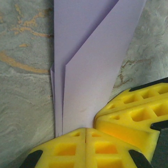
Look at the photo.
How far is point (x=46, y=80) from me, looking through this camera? roughly 2.6 inches
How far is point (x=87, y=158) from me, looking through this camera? roughly 2.3 inches
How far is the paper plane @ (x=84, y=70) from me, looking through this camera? roughly 3.2 inches
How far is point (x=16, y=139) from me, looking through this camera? roughly 2.5 inches
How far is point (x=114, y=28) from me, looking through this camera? roughly 3.6 inches
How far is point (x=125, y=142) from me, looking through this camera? roughly 2.8 inches
